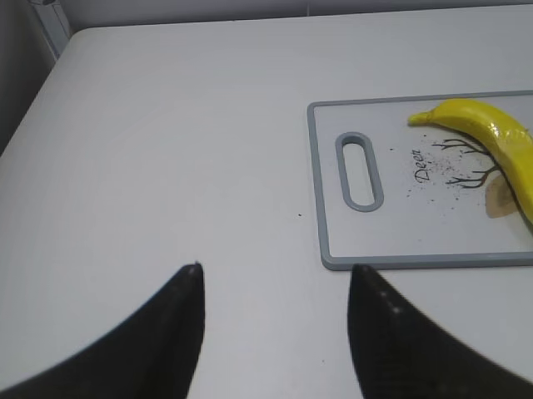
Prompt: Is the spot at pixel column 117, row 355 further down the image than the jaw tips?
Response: Yes.

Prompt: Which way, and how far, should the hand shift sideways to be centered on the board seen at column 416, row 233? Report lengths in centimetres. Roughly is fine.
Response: From here, 13 centimetres to the right.

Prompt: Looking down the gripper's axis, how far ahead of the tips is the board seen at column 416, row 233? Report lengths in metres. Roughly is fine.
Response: About 0.24 metres, forward only.

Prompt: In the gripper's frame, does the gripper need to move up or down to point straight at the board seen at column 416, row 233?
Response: Go down.

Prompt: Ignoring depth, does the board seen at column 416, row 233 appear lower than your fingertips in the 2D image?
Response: No.

